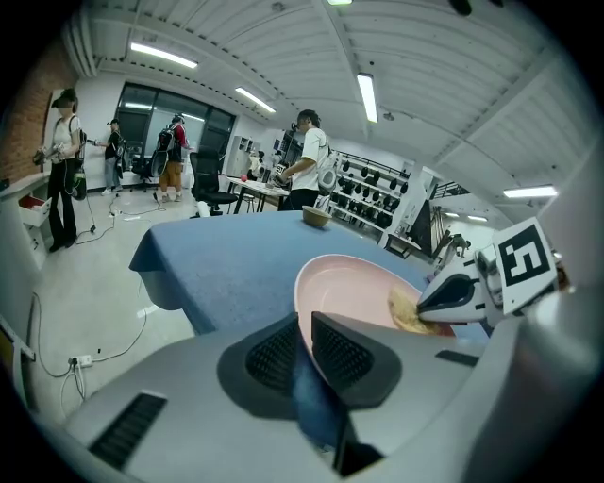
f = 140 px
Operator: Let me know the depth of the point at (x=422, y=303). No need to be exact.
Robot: 16 centimeters
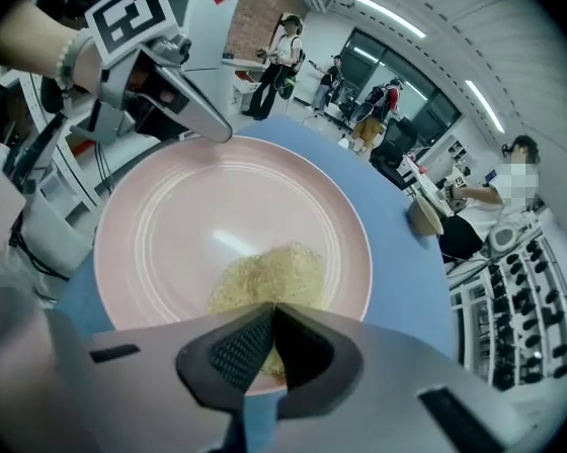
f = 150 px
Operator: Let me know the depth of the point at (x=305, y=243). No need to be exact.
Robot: 17 centimeters
